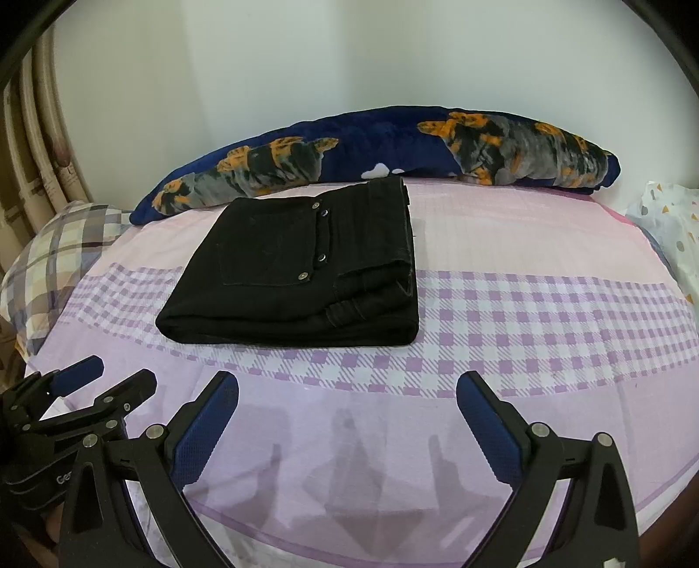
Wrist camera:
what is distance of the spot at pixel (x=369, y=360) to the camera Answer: about 0.211 metres
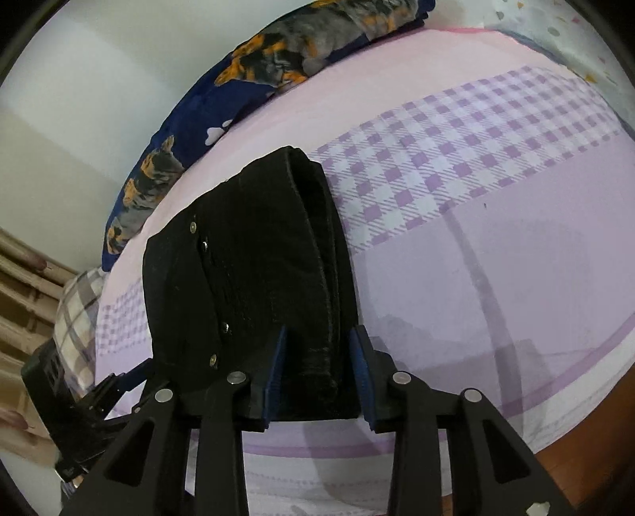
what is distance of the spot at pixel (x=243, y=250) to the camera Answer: about 0.154 metres
